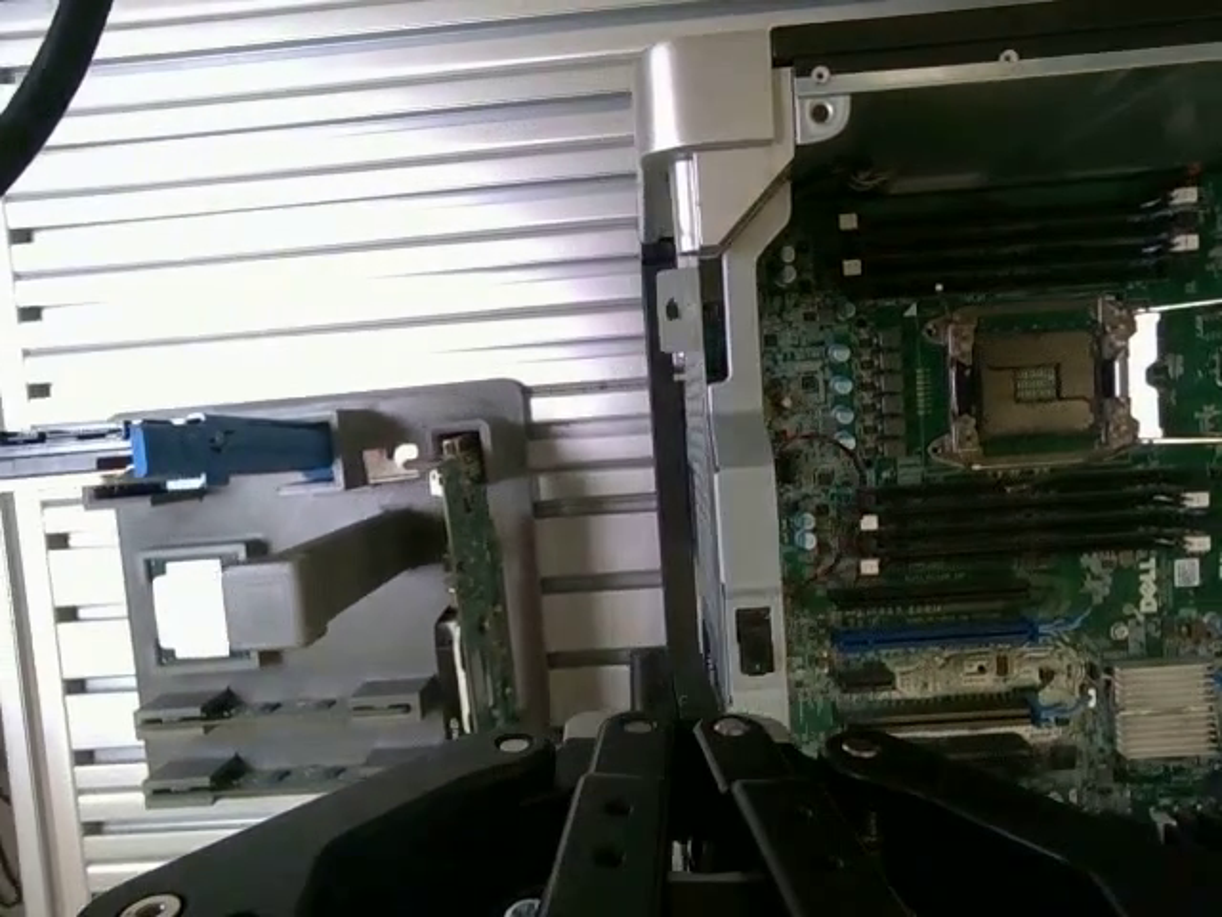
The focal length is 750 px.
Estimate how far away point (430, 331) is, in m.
0.384
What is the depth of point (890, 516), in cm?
35.2
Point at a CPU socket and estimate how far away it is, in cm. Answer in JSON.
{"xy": [1037, 373], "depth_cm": 34.7}
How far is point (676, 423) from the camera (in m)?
0.361
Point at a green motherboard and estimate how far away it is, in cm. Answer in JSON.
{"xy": [995, 362], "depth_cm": 34.7}
